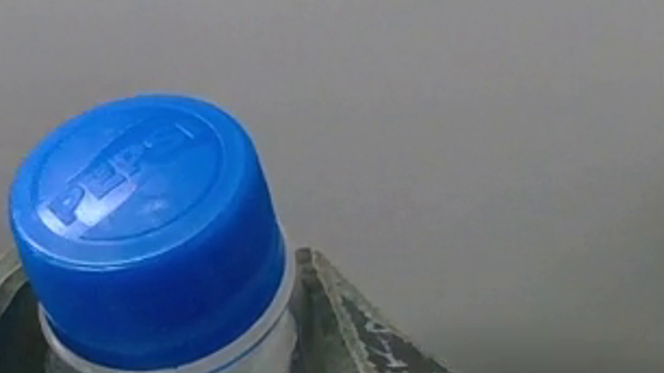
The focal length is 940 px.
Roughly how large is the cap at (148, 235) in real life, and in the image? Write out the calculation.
Physical size ≈ 3.4 cm
Opposite edges: (104, 104), (191, 363)
Size in pixels = √((191 - 104)² + (363 - 104)²) = 273 px
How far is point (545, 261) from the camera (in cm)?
63.6
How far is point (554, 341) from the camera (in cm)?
68.4
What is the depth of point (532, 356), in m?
0.700
